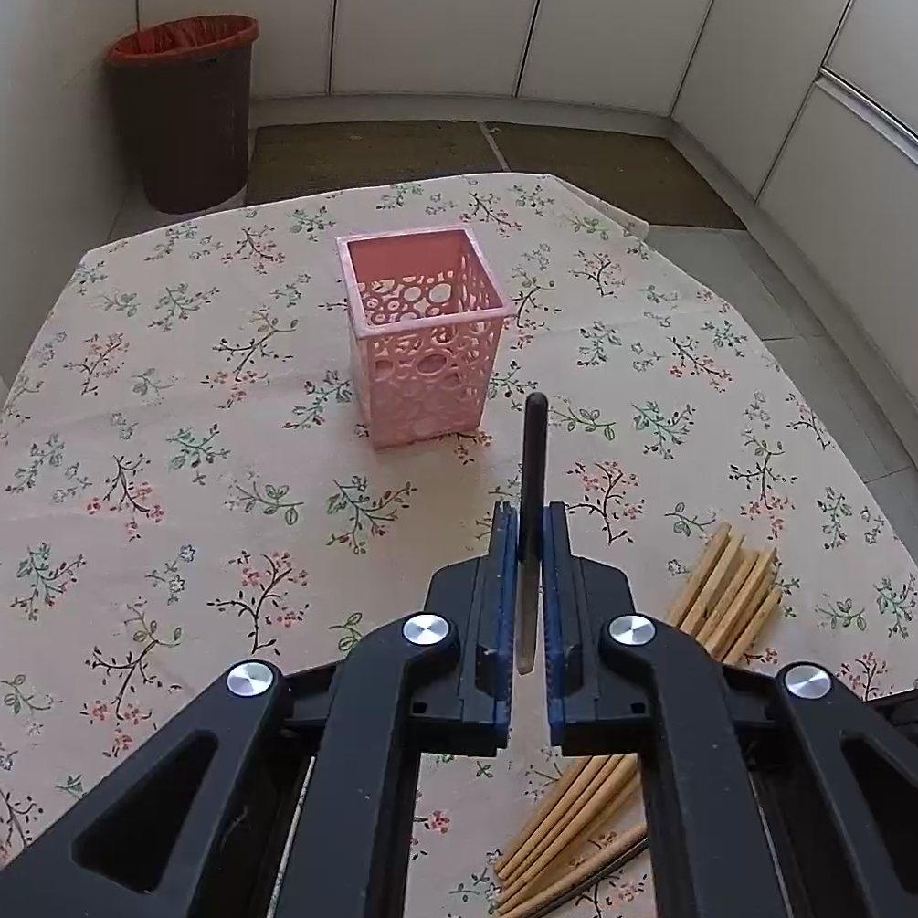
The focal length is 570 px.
(1) in the image, relative to the brown bin at pixel (x=186, y=114), is the pink basket at pixel (x=424, y=332) left or right?
Solution: right
(2) Is the width of the pink basket at pixel (x=424, y=332) larger than 6.3 inches?
Solution: No
(3) To reach the pink basket at pixel (x=424, y=332), which is stationary, would the brown bin at pixel (x=186, y=114) move closer to the camera or farther from the camera?
Solution: closer
